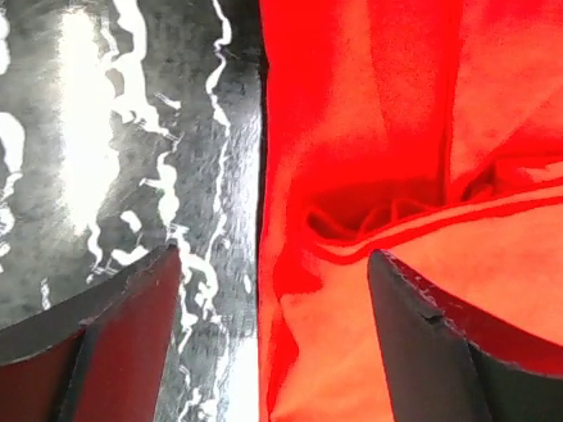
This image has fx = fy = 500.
Of point [210, 395] and point [89, 194], the one in front from the camera's view is point [89, 194].
Point [350, 303] is at a depth of 24 cm.
The camera is separated from point [366, 348] by 26 cm.
The camera is separated from point [358, 263] by 22 cm.
The distance between the camera and point [3, 128] comes out to 21 cm.
From the lens, point [500, 166] is about 23 cm away.
